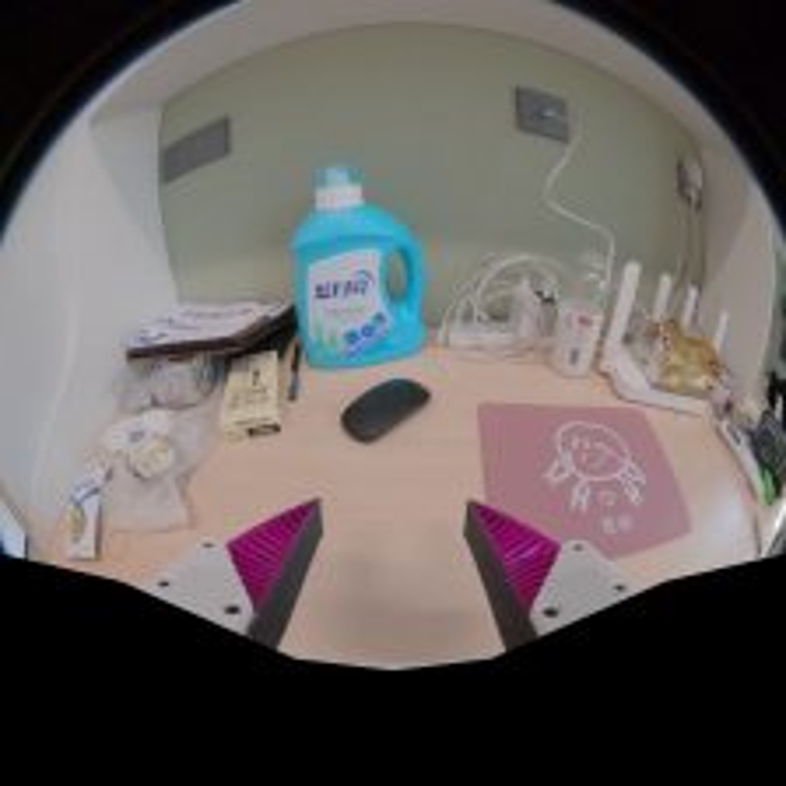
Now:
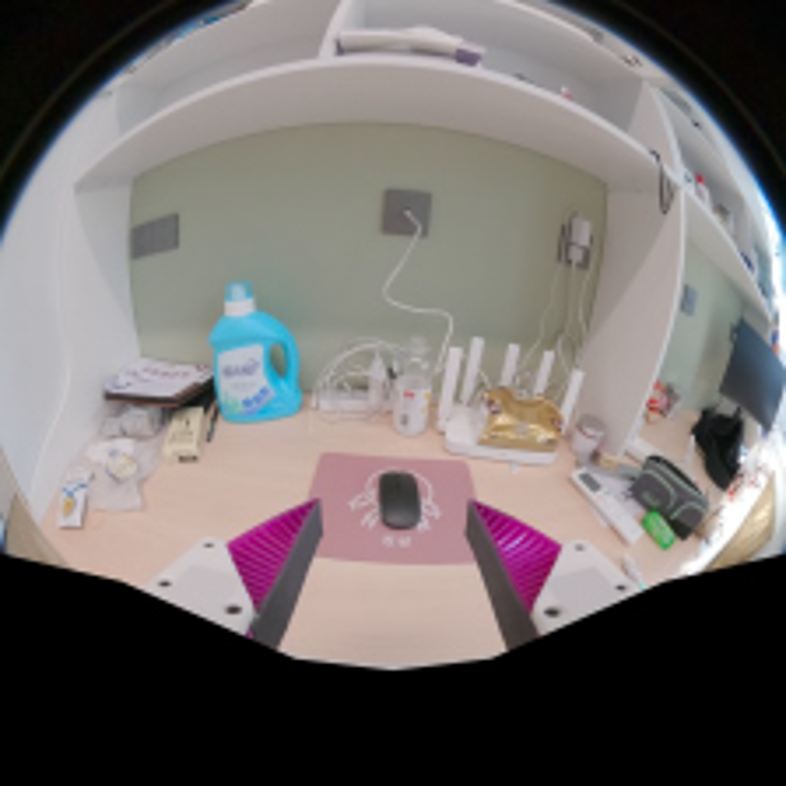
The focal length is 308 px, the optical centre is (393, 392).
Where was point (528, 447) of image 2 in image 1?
[690, 393]
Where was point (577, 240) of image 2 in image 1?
[692, 181]
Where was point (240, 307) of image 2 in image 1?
[341, 196]
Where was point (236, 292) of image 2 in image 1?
[335, 177]
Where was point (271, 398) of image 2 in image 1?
[388, 329]
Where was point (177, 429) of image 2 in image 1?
[239, 387]
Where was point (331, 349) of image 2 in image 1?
[459, 266]
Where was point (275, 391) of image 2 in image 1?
[393, 319]
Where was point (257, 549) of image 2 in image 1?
on the gripper
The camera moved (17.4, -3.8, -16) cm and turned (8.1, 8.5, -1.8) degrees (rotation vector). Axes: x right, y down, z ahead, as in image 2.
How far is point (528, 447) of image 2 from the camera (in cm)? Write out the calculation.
Same point in image 1: (690, 393)
Lens distortion: too large to triangulate
Depth ≈ 51.2 cm
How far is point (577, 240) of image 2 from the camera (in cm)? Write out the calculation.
Same point in image 1: (692, 181)
Lens distortion: too large to triangulate
Depth ≈ 50.3 cm
